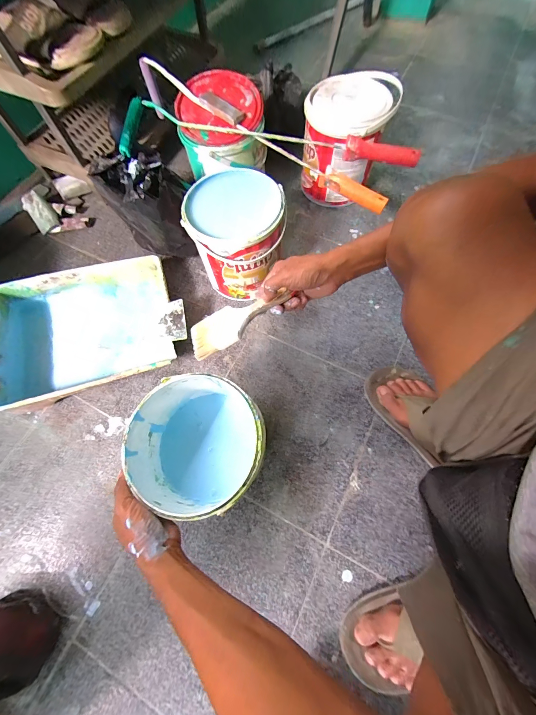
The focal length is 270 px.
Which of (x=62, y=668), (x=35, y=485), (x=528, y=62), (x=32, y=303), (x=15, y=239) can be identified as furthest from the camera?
(x=528, y=62)

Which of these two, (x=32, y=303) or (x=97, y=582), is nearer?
(x=97, y=582)

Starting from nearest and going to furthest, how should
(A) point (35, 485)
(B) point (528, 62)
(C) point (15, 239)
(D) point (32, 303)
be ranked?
(A) point (35, 485)
(D) point (32, 303)
(C) point (15, 239)
(B) point (528, 62)

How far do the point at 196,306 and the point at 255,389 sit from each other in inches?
9.73

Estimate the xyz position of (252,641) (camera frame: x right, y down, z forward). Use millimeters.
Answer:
(-12, 226, 218)

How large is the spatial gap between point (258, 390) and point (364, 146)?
1.671 feet

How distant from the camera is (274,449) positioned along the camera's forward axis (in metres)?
0.522

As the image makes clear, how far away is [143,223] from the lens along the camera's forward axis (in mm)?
558

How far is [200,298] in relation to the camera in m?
0.653

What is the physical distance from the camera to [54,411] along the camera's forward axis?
0.571 meters

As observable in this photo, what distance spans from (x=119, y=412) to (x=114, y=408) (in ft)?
0.051

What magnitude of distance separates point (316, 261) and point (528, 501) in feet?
1.033

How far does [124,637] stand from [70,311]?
2.072 ft

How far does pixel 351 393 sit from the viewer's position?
555 mm

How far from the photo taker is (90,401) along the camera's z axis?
57.4 cm

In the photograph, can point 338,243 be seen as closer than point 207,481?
No

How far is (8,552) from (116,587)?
21.1 centimetres

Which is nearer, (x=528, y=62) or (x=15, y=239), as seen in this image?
(x=15, y=239)

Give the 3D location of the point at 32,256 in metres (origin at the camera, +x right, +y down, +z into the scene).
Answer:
(-0.622, -0.267, 0.721)

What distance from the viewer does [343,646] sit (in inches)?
15.98

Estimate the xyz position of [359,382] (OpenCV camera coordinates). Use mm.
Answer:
(187, 52, 561)

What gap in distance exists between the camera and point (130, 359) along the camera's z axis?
56.8 cm

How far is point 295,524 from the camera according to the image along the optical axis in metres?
0.479
